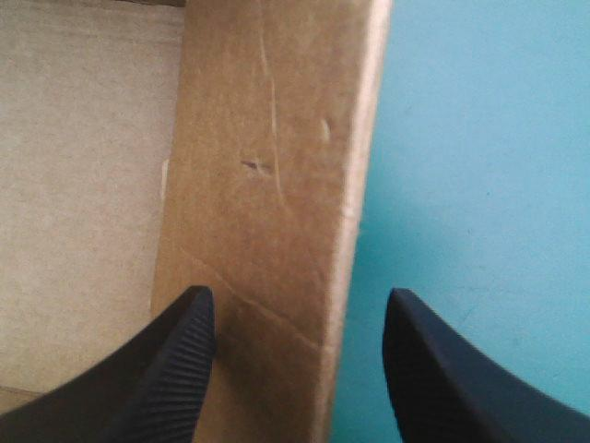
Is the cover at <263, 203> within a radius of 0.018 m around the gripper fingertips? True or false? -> False
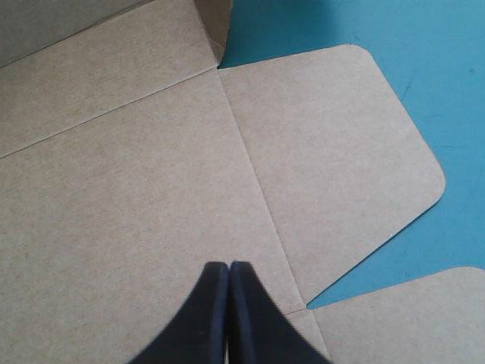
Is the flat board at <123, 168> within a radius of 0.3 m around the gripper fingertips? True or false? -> True
